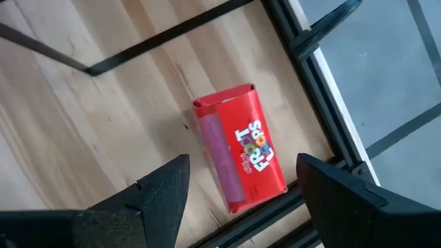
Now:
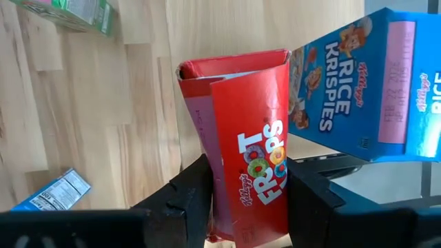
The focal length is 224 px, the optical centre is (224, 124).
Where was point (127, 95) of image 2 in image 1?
out of view
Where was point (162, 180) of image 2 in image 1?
[80, 140]
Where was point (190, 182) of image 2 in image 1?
on the gripper
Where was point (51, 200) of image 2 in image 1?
out of view
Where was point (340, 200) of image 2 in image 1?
on the gripper
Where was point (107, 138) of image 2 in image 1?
out of view
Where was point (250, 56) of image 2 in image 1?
moved
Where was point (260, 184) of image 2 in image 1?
moved
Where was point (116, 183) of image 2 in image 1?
[10, 170]
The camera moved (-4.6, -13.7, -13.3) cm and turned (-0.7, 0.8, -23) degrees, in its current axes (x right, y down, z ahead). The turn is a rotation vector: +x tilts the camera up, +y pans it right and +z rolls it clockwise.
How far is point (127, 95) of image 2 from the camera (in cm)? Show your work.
Same point in image 1: out of view, so can't triangulate
Estimated depth ≈ 33.6 cm
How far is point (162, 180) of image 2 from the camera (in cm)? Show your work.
Same point in image 1: (80, 140)
Lens distortion: small
With the camera's turn undone = (80, 140) rotated by (0.7, -0.8, 23) degrees = (81, 79)
Disparity in y = 79 - 180 = -101 px
Pixels from centre = 79 - 124 = -45 px
Depth = (focal length × move down - pixels from centre × move ahead) / disparity = (224 × (-13.7) - (-45) × (-13.3)) / (-101) = (-3068.8 - 598.5) / (-101) = -3667.3 / (-101) = 36.3 cm
